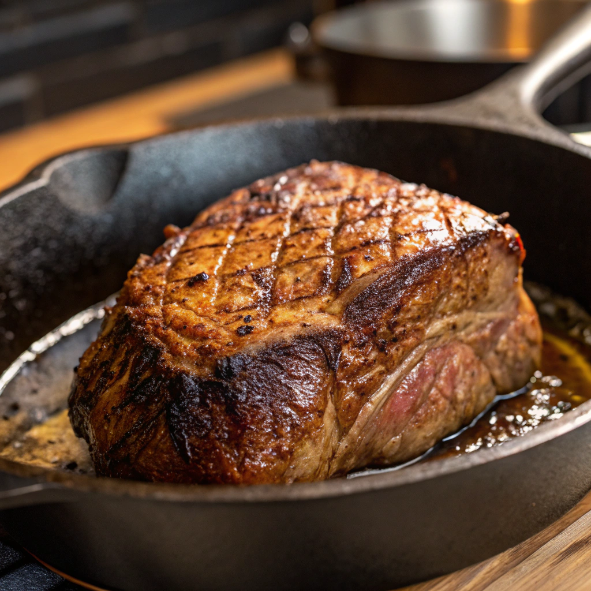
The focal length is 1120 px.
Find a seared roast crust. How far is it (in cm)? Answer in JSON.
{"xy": [307, 332], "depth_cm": 36.5}
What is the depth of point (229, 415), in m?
0.352
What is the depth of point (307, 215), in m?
0.412
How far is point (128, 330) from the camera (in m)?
0.375
